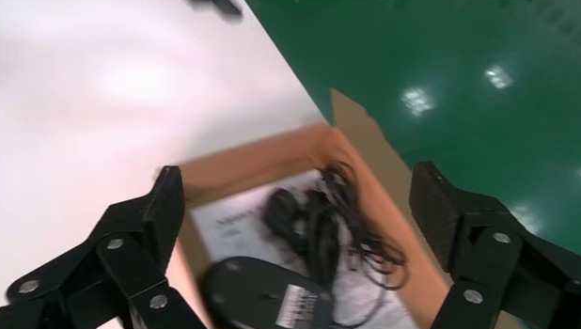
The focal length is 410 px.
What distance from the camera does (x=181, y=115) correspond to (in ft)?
1.332

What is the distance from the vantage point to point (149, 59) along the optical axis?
1.417ft

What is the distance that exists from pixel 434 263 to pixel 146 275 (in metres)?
0.322

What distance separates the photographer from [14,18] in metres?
0.397

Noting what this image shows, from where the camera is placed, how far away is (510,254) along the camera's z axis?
0.101m

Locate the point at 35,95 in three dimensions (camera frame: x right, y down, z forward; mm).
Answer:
(-232, -63, 359)

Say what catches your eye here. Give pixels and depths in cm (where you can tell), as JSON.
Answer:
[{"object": "box", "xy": [245, 164], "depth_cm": 36.8}, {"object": "cable", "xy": [334, 231]}, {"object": "black mouse", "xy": [270, 305], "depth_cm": 29.6}]

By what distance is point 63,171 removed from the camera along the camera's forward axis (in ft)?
1.083

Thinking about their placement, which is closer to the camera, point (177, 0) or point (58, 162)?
point (58, 162)

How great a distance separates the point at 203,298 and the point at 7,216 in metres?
0.160

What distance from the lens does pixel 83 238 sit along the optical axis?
0.308 metres

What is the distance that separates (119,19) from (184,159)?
0.197 m

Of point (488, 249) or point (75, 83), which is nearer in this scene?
point (488, 249)

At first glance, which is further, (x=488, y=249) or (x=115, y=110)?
(x=115, y=110)

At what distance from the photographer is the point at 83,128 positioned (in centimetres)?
35.8

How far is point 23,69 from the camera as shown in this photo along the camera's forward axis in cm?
37.0

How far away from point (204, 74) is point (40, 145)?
0.182m

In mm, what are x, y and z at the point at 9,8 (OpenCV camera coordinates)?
(-288, -160, 402)
